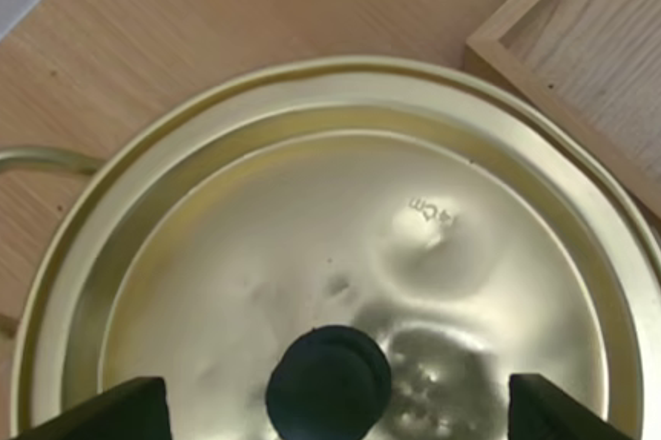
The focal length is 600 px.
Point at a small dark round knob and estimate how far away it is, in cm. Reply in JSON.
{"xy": [327, 391], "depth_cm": 12.1}
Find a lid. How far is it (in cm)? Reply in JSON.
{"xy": [382, 197], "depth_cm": 15.7}
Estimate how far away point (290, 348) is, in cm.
13.0
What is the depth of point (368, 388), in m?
0.12
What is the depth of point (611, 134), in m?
0.22
